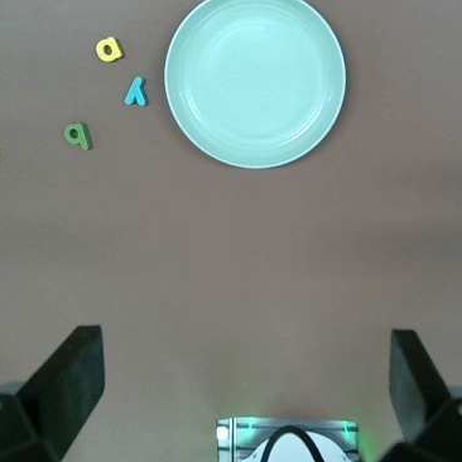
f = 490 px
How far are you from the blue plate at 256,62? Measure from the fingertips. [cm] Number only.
42.7
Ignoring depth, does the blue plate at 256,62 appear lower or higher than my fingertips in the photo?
higher
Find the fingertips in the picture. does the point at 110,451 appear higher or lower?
lower
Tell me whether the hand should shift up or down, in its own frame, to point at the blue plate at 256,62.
up
